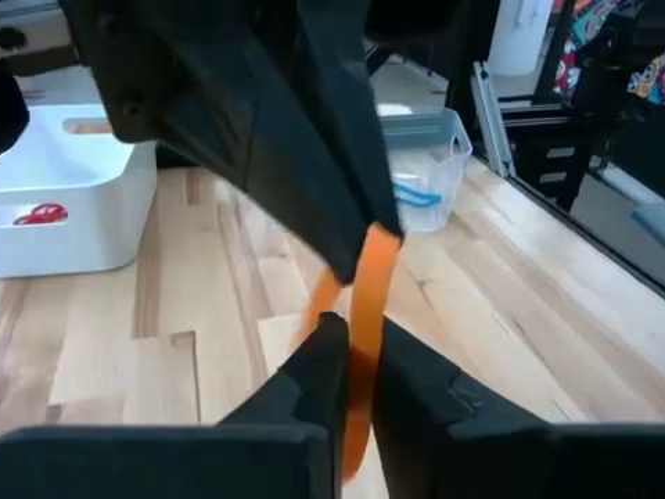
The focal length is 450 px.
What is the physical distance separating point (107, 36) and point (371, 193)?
6.7 cm

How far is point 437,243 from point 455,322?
0.104m

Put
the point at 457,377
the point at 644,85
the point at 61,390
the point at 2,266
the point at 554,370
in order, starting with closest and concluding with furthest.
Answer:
the point at 457,377, the point at 61,390, the point at 554,370, the point at 2,266, the point at 644,85

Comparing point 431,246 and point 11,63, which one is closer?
point 11,63

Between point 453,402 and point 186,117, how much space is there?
0.094 m

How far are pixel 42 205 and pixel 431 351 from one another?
0.331 metres

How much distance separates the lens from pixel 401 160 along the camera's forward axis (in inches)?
22.41

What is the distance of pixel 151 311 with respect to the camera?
0.326 metres

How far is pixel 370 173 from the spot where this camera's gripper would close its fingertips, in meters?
0.040

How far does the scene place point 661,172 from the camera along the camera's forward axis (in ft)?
7.359

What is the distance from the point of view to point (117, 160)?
0.486 meters

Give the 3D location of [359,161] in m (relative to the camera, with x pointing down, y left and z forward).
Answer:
(-0.018, -0.005, 0.092)

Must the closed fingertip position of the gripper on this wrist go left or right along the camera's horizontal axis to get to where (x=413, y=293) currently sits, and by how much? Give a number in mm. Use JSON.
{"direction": "right", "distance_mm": 58}

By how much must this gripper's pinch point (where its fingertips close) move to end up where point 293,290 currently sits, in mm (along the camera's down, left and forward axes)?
(12, 37, 244)

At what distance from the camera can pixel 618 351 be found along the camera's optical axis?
0.314 m

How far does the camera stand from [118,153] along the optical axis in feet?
1.590

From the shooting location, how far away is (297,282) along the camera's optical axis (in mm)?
362

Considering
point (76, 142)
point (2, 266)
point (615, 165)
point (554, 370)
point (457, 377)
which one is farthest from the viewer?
point (615, 165)

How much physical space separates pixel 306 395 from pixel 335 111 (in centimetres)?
5.8

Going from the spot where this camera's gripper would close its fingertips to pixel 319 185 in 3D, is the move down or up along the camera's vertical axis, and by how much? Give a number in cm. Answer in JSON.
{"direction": "up", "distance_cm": 3.3}

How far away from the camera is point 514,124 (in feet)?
2.093

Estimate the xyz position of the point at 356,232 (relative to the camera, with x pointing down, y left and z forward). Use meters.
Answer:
(-0.003, -0.005, 0.090)

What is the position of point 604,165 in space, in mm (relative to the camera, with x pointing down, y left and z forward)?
(-479, -1556, 2613)

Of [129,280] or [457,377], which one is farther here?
[129,280]

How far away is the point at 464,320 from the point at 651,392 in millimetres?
120

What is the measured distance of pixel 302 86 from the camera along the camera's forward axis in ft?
0.335

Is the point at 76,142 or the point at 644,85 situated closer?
the point at 76,142
